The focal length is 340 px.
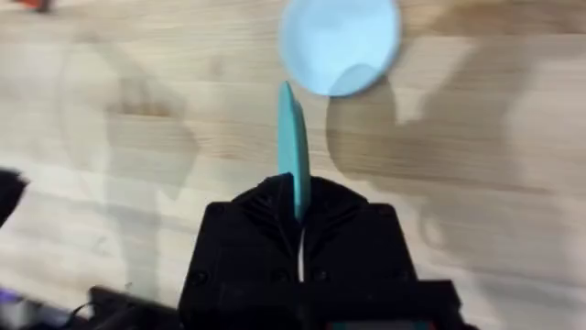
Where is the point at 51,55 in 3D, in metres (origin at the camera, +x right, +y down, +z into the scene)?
(-0.348, -0.149, 0.474)

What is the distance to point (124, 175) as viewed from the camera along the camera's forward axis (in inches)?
18.78

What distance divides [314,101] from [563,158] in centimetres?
22.9

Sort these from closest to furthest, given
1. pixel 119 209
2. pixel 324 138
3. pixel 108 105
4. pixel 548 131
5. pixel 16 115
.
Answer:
pixel 548 131
pixel 324 138
pixel 108 105
pixel 119 209
pixel 16 115

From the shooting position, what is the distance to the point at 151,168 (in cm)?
45.6

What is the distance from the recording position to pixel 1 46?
507 millimetres

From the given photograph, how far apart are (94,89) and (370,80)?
0.375 meters

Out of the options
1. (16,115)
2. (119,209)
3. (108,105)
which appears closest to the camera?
(108,105)

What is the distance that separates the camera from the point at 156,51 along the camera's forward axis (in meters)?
0.409

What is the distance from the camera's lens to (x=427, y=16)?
0.297 m

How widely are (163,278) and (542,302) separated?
1.549 ft

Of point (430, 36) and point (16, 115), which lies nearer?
point (430, 36)

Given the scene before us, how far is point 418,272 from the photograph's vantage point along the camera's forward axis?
361mm

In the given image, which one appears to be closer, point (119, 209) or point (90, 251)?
point (119, 209)

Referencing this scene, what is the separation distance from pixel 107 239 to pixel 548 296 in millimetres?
573

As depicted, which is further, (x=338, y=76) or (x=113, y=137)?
(x=113, y=137)

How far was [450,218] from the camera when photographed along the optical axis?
1.097 feet

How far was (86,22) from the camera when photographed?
43.8 centimetres

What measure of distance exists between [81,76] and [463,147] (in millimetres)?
488

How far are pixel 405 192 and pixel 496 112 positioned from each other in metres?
0.111

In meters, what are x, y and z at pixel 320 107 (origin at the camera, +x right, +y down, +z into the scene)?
(0.025, -0.055, 0.352)

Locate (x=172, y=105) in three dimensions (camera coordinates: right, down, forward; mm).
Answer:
(-156, -68, 420)

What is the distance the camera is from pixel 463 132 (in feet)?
1.017
